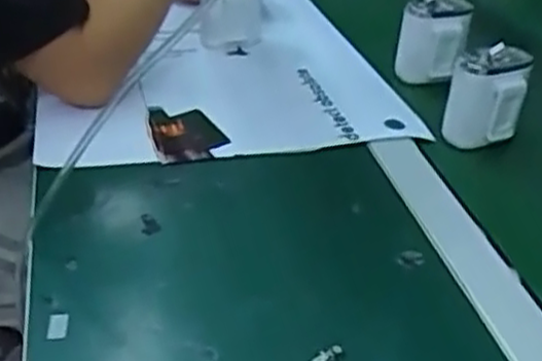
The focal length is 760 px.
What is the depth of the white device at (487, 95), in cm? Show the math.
Opposite edges: (499, 42), (476, 148)
True size ~ 9.5 cm
Size in pixels = sqrt((499 - 476)**2 + (148 - 42)**2) = 108 px
Depth = focal length * true size / size in pixels = 760 * 9.5 / 108 = 66.9 cm
